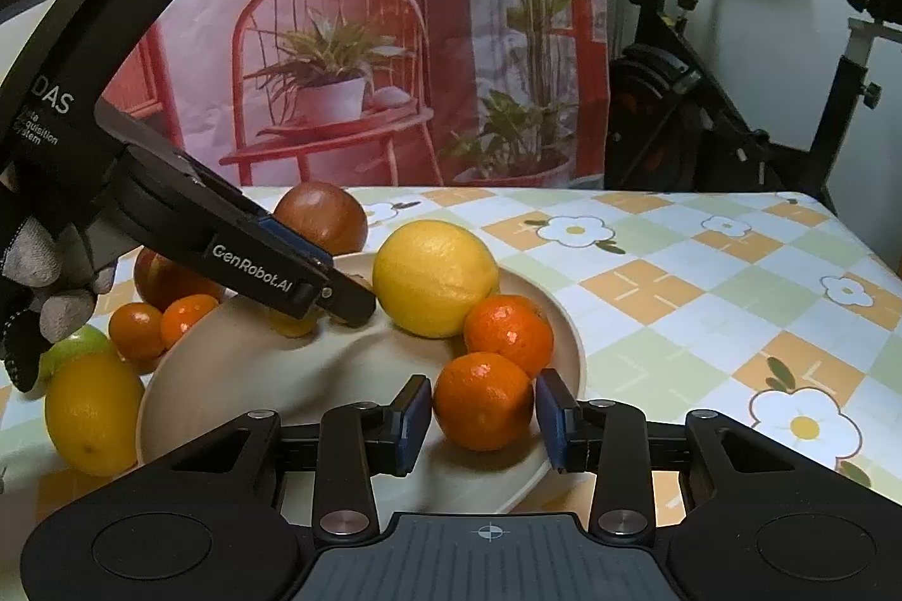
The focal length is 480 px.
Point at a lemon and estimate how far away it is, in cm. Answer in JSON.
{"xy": [434, 269], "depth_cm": 20.7}
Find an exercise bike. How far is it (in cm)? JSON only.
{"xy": [676, 129], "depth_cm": 110.6}
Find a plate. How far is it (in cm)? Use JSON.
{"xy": [230, 366], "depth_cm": 21.5}
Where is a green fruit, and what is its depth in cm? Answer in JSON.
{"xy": [86, 340], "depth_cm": 18.4}
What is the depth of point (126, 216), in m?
0.11
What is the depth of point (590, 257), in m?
0.30
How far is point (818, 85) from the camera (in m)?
0.93
